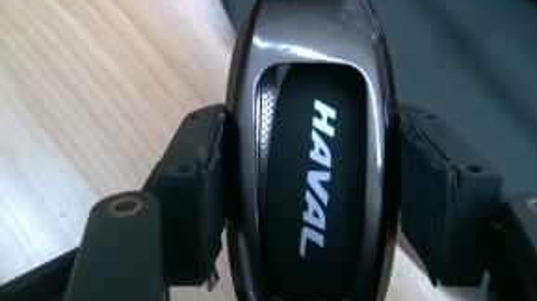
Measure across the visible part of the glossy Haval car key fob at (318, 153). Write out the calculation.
True size ≈ 3.4 cm
Opposite edges: (233, 153), (394, 153)
Size in the image = 394 - 233 = 161 px
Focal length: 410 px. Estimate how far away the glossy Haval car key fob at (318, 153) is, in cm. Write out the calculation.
Depth = focal length * true size / size in the image = 410 * 3.4 / 161 = 8.7 cm
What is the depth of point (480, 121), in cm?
20.9
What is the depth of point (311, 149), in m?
0.084
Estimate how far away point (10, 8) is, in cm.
23.7
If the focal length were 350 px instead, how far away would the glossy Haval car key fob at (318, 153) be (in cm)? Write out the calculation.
Depth = focal length * true size / size in the image = 350 * 3.4 / 161 = 7.4 cm
